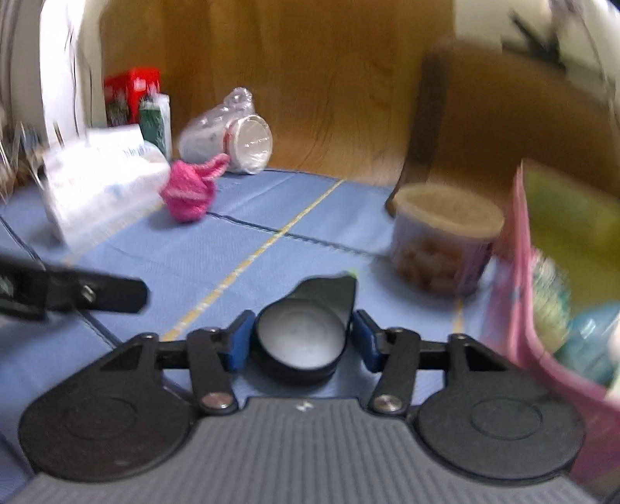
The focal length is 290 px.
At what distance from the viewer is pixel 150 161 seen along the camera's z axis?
11.84 inches

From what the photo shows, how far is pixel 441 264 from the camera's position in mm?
179

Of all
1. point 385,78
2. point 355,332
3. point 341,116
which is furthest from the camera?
point 341,116

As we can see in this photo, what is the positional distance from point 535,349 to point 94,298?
0.157m

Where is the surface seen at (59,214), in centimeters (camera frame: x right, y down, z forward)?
(-23.9, -3.3, 20.8)

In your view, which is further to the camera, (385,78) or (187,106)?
(187,106)

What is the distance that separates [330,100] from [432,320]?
1.218 feet

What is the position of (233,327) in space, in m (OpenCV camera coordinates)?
(-0.026, 0.031, 0.108)

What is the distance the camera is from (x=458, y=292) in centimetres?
18.5

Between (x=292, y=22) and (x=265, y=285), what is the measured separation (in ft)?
1.367

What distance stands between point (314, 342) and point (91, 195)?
26.9 cm

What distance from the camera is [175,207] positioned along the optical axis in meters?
0.258

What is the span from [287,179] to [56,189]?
295 mm

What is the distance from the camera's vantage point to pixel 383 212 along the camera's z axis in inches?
12.36

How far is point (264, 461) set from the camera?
0.039 metres

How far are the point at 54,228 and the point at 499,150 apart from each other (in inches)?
21.92

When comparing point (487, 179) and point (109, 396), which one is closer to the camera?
point (109, 396)

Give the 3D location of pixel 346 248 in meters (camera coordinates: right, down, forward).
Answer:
(0.038, 0.000, 0.242)

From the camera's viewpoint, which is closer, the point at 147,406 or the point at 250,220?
the point at 147,406

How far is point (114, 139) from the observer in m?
0.276

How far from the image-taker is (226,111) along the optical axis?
423 millimetres

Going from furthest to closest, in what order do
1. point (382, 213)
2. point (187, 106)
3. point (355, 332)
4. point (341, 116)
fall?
point (187, 106) > point (341, 116) > point (382, 213) > point (355, 332)

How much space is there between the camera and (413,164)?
1.272 feet
